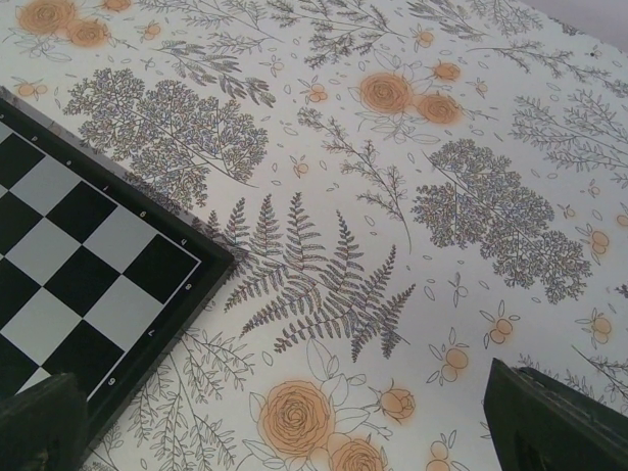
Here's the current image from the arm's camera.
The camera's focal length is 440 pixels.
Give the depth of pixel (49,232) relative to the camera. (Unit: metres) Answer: Roughly 0.251 metres from the viewpoint.
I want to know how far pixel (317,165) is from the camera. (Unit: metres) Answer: Around 0.306 metres.
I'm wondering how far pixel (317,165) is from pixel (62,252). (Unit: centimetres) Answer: Around 17.1 centimetres.
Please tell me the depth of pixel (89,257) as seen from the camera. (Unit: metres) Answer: About 0.247 metres from the camera.
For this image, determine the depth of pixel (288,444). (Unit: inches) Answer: It's 9.2 inches away.
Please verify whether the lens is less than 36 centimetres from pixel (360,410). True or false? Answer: True.
